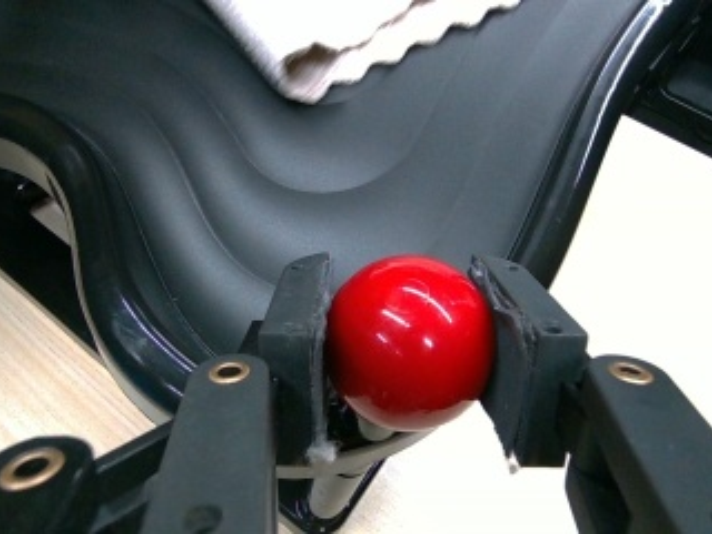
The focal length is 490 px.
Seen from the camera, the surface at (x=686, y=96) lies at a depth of 1.003 m.
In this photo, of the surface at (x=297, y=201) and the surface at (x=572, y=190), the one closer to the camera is the surface at (x=572, y=190).
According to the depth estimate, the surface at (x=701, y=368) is 0.276 m from the camera.
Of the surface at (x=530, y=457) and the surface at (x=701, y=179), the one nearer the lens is the surface at (x=530, y=457).
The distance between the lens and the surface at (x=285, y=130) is 0.167 m.
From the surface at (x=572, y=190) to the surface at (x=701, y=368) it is 0.221 m.
